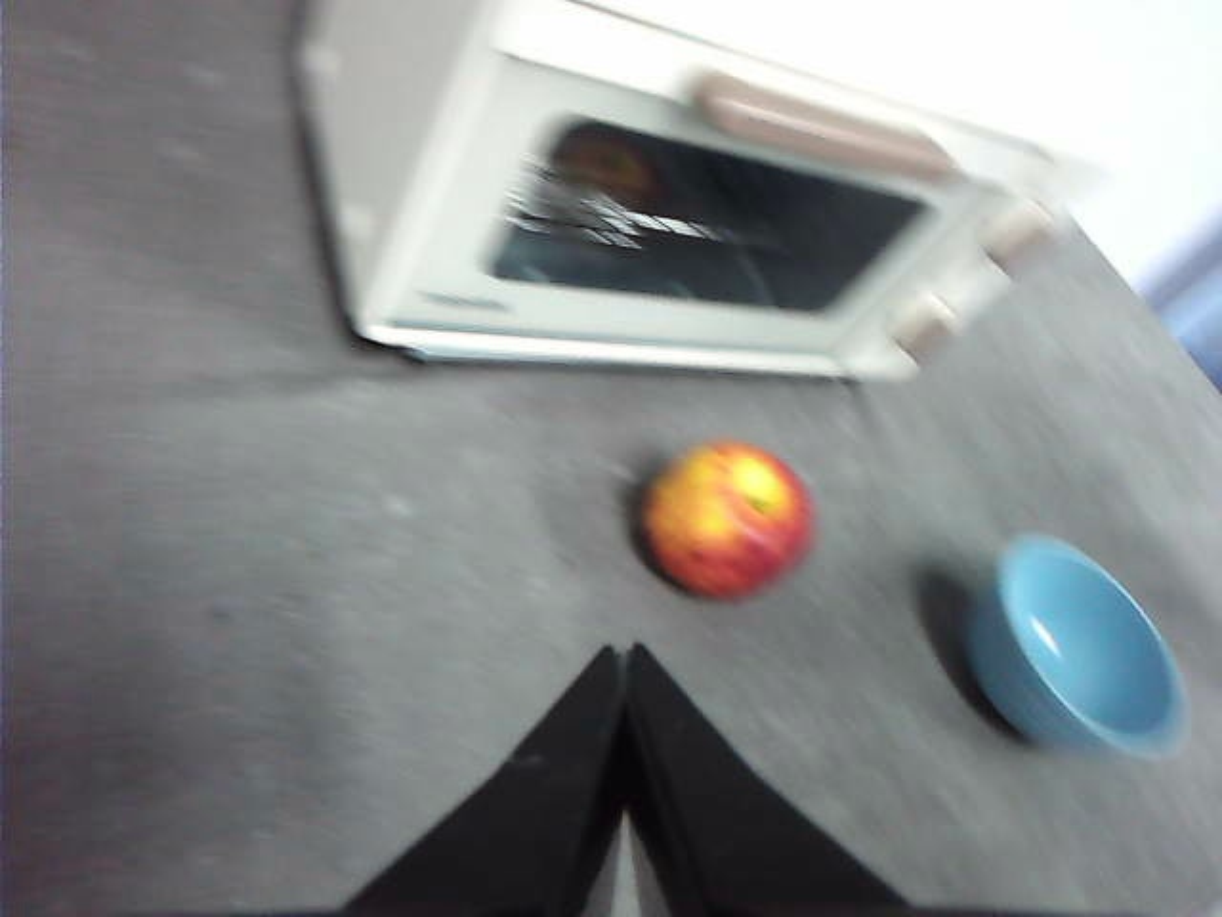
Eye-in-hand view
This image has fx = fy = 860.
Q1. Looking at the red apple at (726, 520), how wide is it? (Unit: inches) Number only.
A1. 3.1

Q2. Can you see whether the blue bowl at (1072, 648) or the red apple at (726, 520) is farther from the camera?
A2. blue bowl

